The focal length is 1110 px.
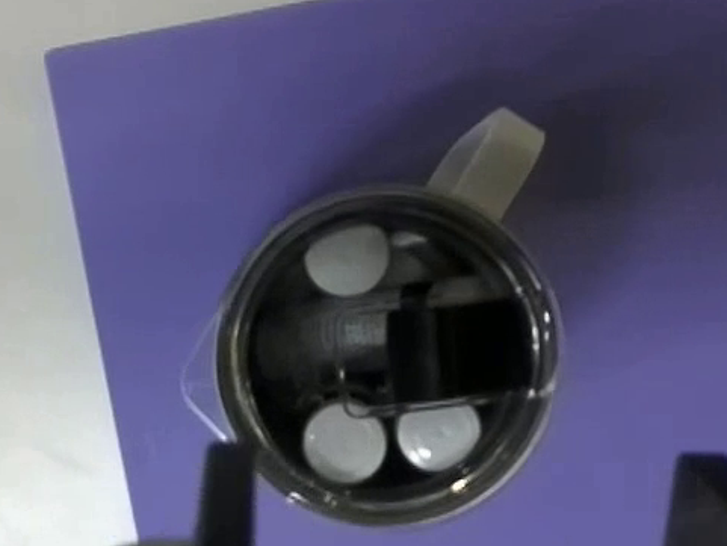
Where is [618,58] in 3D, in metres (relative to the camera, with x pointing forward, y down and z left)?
(0.380, -0.069, -0.082)

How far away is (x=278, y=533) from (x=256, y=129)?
137 millimetres

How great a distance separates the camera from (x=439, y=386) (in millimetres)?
281

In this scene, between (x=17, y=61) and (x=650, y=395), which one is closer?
(x=17, y=61)

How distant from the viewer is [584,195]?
1.249ft

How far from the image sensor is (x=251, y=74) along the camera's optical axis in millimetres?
369

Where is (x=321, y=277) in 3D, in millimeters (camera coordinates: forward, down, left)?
(283, 1, 11)

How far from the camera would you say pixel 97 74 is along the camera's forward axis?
364mm

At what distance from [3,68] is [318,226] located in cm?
14.5

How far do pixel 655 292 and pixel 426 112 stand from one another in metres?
0.098

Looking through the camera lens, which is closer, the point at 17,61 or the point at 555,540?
the point at 17,61

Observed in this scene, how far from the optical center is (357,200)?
0.278 m

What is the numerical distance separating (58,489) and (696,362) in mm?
222

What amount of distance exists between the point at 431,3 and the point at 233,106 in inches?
2.84

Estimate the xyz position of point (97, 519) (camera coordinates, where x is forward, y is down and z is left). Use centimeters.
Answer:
(37.1, 8.5, 9.2)

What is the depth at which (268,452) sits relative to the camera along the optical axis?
0.282 m

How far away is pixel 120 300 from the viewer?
0.368 metres

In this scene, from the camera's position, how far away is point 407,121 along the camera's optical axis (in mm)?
375

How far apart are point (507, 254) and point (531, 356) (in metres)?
0.026

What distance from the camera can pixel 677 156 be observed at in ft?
1.256
